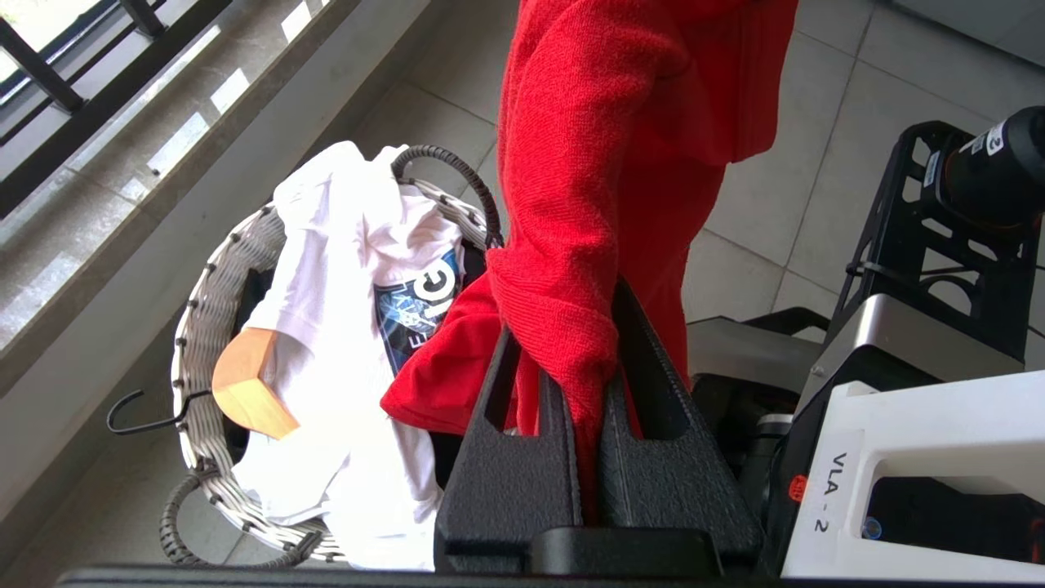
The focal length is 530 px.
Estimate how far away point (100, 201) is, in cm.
61.0
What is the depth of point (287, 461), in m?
0.489
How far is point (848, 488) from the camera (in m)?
0.376
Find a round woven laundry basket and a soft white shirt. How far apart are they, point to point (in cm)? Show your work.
Round woven laundry basket: pixel (205, 327), depth ≈ 54.1 cm
Soft white shirt: pixel (343, 269), depth ≈ 54.9 cm
Gap in the image plane ≈ 15.2 cm
Depth gap = 54.9 - 54.1 = 0.8 cm
Distance = sqrt(gap in the image plane^2 + depth gap^2) = sqrt(15.2^2 + 0.8^2) = 15.2 cm
